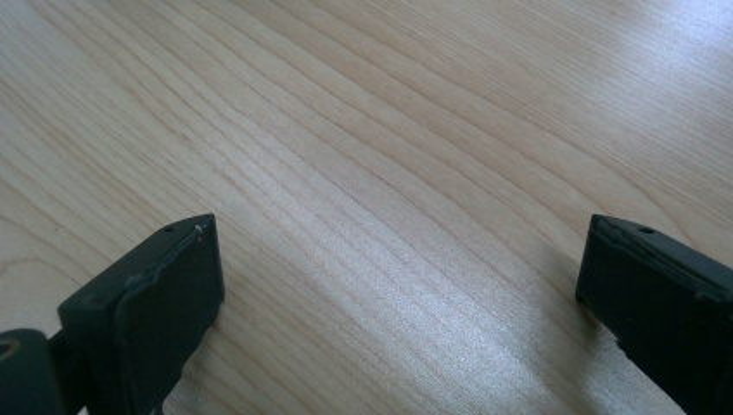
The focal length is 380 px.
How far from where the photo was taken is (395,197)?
0.111 metres

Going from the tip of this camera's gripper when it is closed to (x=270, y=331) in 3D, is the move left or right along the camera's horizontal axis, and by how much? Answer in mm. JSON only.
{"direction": "left", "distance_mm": 33}

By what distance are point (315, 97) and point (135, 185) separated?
6.3 cm

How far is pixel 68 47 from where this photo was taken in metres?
0.140

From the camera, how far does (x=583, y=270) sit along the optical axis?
86 mm

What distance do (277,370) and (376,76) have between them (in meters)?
0.098

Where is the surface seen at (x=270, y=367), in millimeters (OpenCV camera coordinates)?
(-23, 39, 90)

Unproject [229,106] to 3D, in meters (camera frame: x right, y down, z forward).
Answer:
(-0.046, -0.034, 0.127)

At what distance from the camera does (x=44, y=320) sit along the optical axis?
0.095 m

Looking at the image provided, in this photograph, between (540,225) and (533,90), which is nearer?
(540,225)

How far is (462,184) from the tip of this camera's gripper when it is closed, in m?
0.024

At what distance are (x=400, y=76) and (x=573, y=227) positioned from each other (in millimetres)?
74

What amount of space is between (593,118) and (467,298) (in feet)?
0.252

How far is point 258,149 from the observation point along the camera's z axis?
0.119 meters

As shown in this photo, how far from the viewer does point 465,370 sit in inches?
3.54

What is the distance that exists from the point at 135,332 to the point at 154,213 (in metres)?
0.060

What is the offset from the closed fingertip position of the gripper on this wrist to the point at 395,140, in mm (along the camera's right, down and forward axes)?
(0, -28, 8)

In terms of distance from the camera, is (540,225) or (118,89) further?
(118,89)

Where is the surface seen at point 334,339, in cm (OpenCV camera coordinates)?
(-0.8, 3.3, 9.3)

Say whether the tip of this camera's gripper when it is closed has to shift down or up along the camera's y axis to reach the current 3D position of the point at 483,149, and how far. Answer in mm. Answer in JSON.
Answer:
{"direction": "up", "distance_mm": 25}

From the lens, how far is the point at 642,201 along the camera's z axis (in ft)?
0.361

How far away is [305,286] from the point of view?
0.099 meters

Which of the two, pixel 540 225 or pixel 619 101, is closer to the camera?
pixel 540 225

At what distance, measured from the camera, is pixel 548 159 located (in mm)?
116
